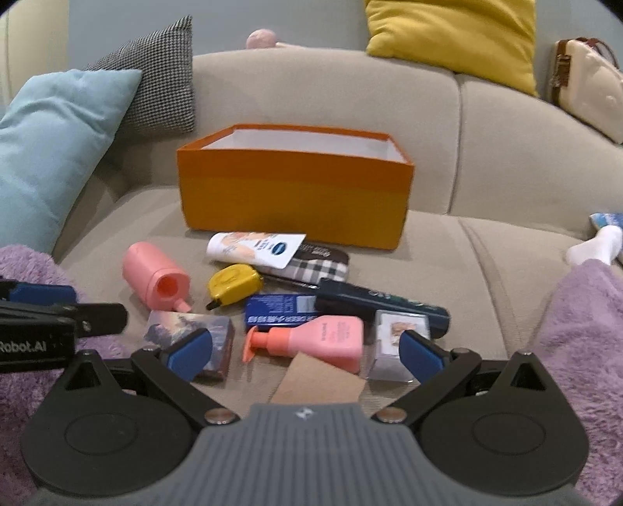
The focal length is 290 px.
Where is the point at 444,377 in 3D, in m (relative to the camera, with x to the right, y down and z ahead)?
(0.038, 0.032, 0.070)

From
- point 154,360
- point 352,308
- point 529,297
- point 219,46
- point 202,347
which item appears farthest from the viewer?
point 219,46

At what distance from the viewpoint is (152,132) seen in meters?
0.482

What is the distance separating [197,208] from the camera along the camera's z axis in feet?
1.156

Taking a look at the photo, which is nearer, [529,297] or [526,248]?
[529,297]

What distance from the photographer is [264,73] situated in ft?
1.532

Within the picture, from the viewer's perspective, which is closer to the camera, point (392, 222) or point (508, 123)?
point (392, 222)

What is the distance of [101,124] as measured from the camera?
14.58 inches

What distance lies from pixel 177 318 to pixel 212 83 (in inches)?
19.34

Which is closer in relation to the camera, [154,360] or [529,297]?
[154,360]

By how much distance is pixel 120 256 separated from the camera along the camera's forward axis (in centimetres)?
35.7

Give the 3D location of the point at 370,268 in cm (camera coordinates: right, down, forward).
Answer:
(7.3, 0.4, 33.6)

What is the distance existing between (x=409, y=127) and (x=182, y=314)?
0.479 meters

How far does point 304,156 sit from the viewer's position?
0.975ft

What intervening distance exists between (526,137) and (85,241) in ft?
2.841

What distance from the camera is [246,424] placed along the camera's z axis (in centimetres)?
5.1

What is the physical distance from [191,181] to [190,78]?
0.308 meters

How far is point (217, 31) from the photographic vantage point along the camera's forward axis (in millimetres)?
548

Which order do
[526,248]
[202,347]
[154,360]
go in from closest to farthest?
[154,360], [202,347], [526,248]

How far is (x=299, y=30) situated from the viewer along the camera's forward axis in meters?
0.539

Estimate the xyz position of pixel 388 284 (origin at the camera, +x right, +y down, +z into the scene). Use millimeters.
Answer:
(92, 22, 318)

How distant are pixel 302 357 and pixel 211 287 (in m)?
0.131

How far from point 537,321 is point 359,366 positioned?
0.249 metres
